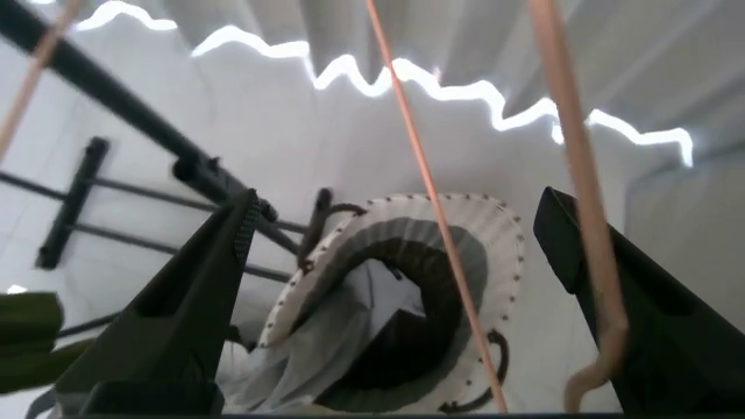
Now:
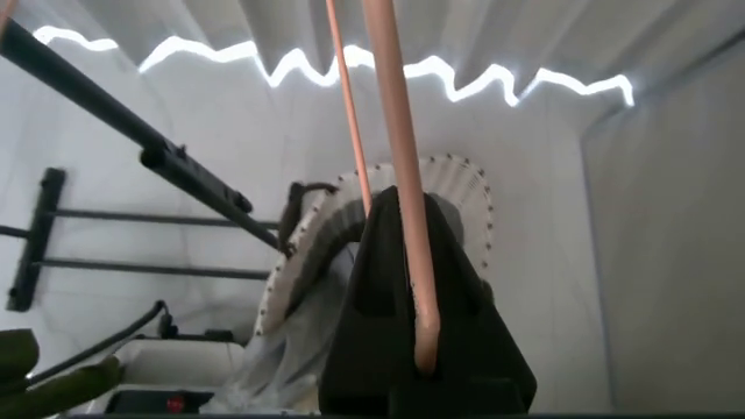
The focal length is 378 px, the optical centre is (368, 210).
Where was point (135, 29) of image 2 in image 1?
[196, 13]
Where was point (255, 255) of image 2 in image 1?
[274, 254]
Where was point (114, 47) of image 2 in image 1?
[174, 27]
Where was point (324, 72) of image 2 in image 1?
[371, 82]
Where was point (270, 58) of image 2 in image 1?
[320, 61]
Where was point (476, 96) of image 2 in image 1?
[523, 128]
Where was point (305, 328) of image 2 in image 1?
[310, 345]
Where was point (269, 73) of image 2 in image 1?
[316, 76]
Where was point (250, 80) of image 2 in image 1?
[297, 80]
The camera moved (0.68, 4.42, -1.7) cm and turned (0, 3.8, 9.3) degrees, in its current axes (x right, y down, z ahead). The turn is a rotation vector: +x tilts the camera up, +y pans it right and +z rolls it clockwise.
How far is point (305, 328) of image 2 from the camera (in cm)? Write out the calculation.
In image 1: (310, 345)
Lens distortion: small
Without the rotation = (310, 345) rotated by (0, -3.8, -9.3) degrees = (307, 356)
Parallax in y = 356 - 328 = 28 px
Pixels from centre = 356 - 210 = 146 px
Depth = (focal length * move down - pixels from centre * move ahead) / parallax = (378 * 4.42 - 146 * (-1.7)) / 28 = (1670.76 - (-248.2)) / 28 = 1918.96 / 28 = 68.5 cm
